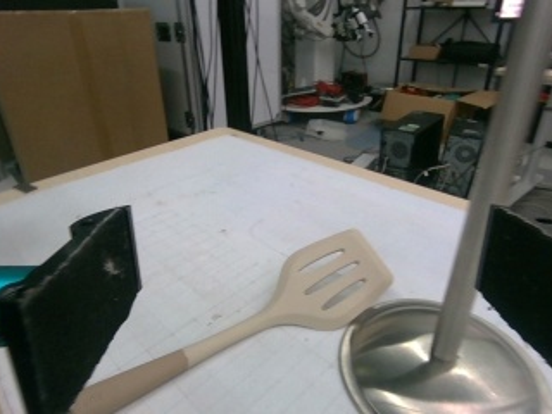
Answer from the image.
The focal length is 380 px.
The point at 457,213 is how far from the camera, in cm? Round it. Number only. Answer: 49
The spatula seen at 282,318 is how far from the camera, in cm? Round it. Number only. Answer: 33
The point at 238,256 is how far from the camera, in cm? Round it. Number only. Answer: 42
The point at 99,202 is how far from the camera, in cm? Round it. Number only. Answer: 54
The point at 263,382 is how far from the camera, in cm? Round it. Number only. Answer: 28
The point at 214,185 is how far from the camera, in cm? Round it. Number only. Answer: 58
